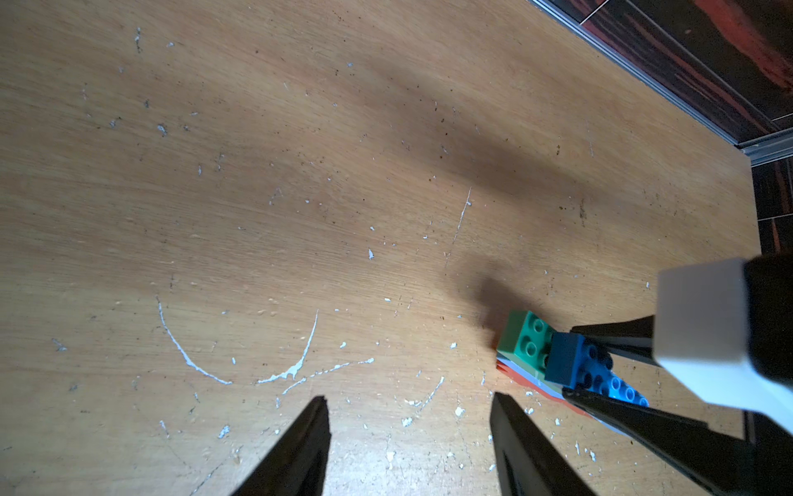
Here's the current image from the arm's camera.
Q: Would the hand remain short of the green brick following a 57 millimetres forward move along its axis?
a. Yes
b. No
A: a
